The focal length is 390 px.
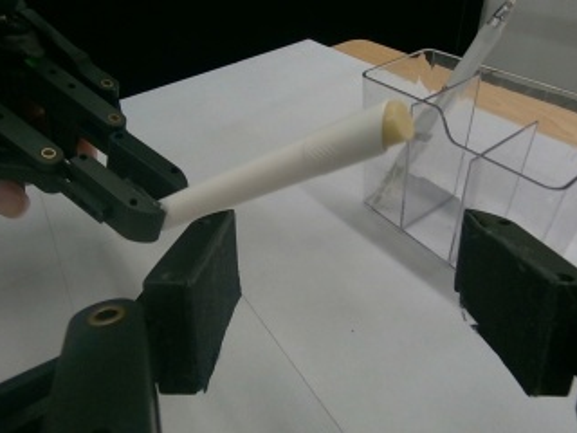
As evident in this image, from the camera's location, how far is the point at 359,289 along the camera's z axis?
237 millimetres

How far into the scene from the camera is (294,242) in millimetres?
274

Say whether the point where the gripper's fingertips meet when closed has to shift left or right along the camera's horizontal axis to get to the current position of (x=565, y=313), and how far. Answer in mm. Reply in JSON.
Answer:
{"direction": "right", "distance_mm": 33}

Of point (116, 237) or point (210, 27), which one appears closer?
point (116, 237)

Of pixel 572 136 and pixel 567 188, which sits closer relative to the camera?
pixel 567 188

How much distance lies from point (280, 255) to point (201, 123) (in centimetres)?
21.8

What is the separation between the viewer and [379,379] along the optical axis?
0.194m

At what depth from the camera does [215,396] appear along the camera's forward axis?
0.200 meters

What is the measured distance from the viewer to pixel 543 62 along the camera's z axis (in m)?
1.436

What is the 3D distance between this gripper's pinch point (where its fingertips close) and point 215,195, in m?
0.049

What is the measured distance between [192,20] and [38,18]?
1.030m

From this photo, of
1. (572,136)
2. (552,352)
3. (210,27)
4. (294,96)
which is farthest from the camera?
(210,27)

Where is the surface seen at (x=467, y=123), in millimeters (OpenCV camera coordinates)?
(116, -60, 245)

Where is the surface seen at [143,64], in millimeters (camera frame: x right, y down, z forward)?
(-393, -415, 1087)

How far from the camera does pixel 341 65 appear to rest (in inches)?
19.75

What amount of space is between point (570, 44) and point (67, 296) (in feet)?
5.595

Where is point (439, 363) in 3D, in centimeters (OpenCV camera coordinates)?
(7.7, 7.5, 19.5)

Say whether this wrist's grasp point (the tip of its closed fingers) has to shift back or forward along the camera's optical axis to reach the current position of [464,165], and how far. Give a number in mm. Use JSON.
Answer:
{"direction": "forward", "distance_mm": 80}

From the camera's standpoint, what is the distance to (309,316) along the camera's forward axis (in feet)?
0.746

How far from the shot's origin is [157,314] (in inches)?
2.73

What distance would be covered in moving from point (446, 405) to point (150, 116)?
403mm

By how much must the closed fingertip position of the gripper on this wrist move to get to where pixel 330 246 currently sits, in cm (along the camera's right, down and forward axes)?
(1.4, 1.2, 15.6)

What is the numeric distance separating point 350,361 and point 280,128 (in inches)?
10.14

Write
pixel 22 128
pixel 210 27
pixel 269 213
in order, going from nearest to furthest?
pixel 22 128 → pixel 269 213 → pixel 210 27

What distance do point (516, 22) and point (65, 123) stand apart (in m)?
1.779

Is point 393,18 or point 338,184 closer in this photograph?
point 338,184

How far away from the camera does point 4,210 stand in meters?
0.177
